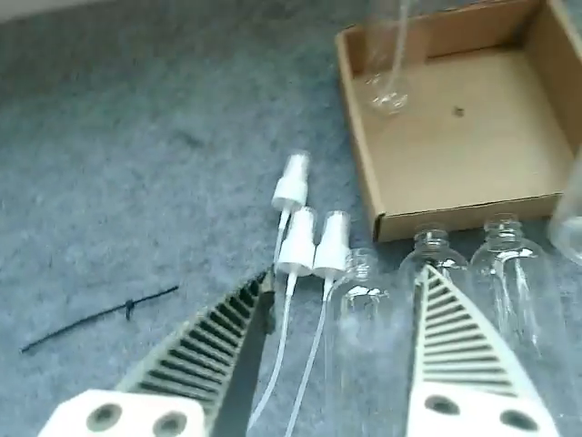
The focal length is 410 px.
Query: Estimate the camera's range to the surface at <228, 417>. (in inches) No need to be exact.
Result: It's about 3 inches away.
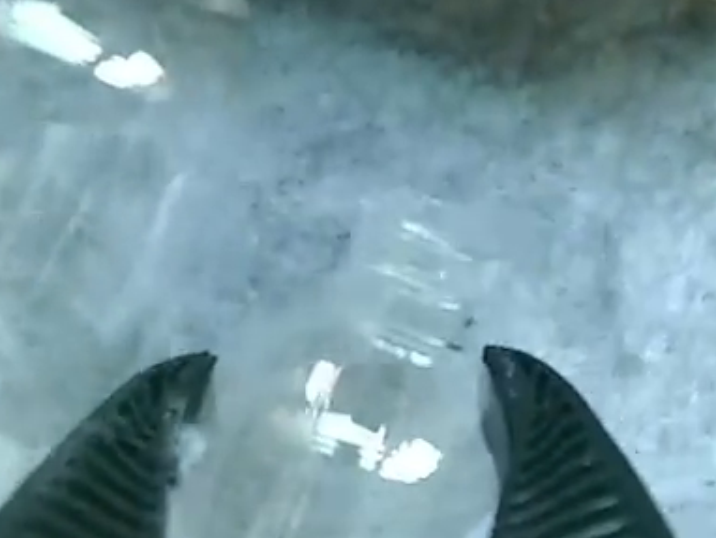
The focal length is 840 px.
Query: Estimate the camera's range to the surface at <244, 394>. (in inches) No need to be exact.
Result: It's about 5 inches away.
